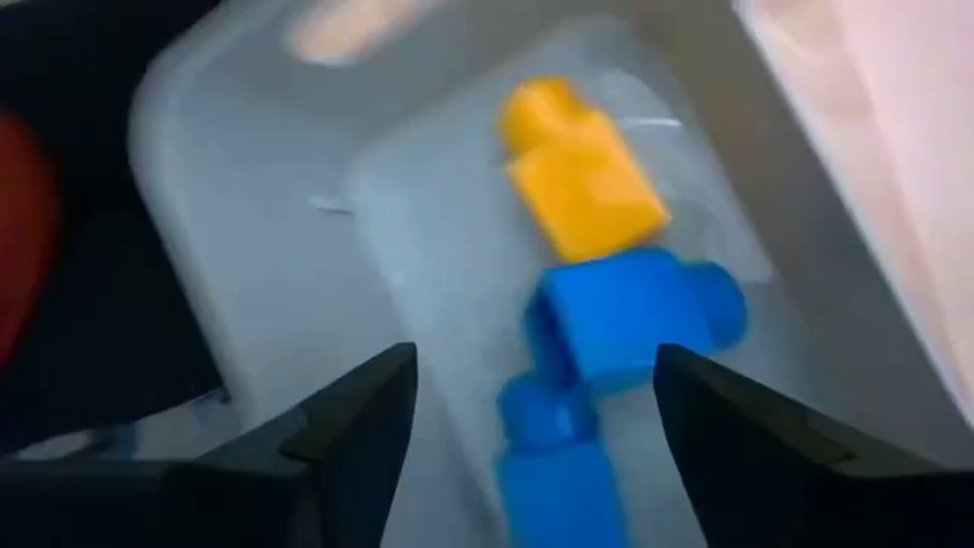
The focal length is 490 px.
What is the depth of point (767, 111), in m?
0.138
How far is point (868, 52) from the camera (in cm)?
14.8
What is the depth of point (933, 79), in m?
0.143
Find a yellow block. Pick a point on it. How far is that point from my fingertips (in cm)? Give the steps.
Where the fingertips would meet: pixel (536, 359), depth ≈ 10.9 cm
Yellow block: pixel (580, 172), depth ≈ 13.7 cm
Ahead = object depth − fingertip depth = 13.7 − 10.9 = 2.8 cm
Right of the fingertips ≈ 1.5 cm
Down from the fingertips ≈ -4.7 cm
Straight-line distance = √(ahead² + right² + down²) = √(2.8² + 1.5² + (-4.7)²) = 5.7 cm
